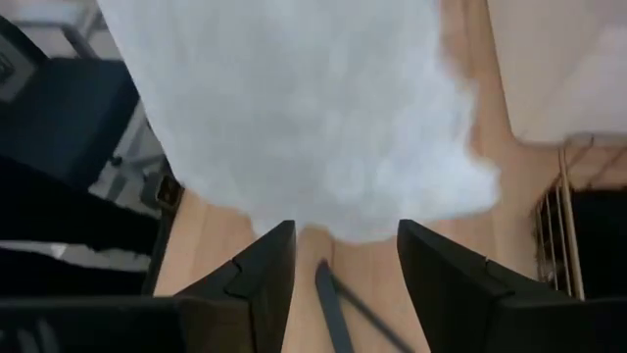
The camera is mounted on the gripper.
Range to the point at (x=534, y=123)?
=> About 14.3 inches
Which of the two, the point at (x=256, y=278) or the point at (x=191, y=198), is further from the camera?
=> The point at (x=191, y=198)
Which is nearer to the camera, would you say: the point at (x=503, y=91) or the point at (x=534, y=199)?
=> The point at (x=534, y=199)
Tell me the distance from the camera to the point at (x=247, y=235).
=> About 16.6 inches
